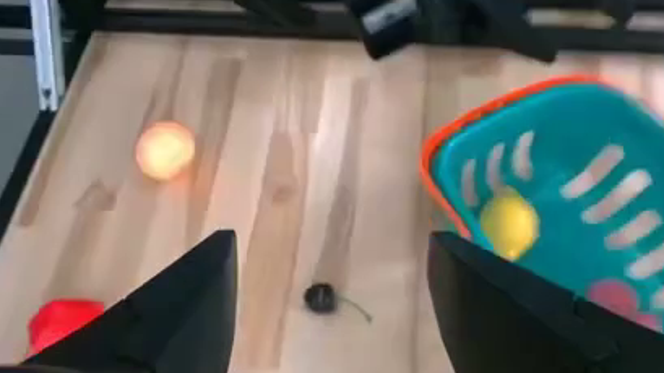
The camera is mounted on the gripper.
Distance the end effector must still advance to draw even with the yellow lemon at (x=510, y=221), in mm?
roughly 264 mm
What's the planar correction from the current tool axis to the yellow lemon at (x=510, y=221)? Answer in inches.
5.9 in to the right, then 5.0 in down
